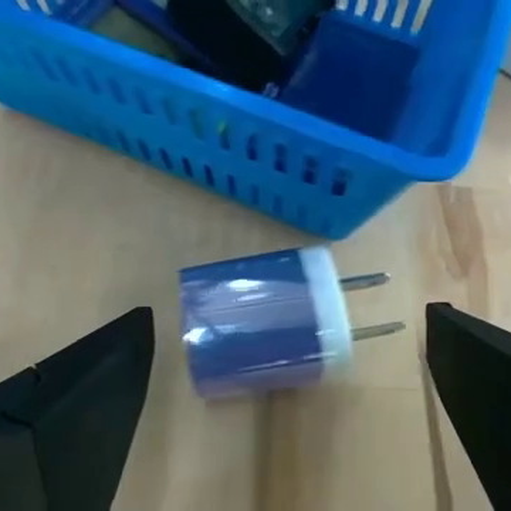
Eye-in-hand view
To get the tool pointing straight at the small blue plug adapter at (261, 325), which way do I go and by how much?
Move the gripper 0.9 cm to the left and 0.6 cm up.
